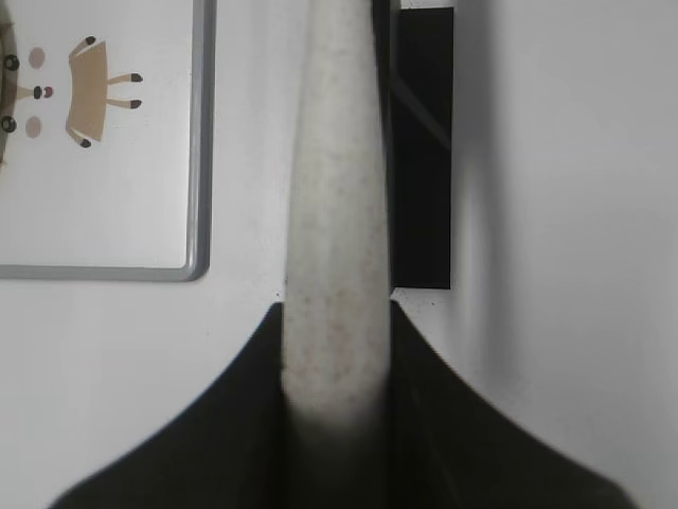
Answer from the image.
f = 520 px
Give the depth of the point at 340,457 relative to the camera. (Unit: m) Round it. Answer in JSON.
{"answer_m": 0.08}

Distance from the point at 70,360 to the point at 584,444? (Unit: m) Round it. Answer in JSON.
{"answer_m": 0.30}

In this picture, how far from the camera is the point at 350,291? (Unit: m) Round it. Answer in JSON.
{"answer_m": 0.08}

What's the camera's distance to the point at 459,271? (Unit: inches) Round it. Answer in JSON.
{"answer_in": 11}

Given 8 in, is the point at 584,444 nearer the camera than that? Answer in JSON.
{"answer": false}

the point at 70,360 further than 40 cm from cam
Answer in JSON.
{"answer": false}

